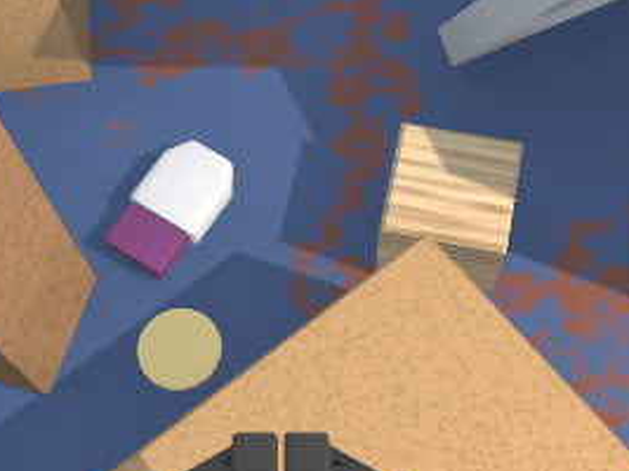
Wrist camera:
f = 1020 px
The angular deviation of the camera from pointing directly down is 24 degrees.
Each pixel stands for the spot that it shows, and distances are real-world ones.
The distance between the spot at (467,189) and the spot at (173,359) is 3 inches.
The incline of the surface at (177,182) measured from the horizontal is 0 degrees.
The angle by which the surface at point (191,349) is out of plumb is 90 degrees.
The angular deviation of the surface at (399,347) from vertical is 90 degrees.
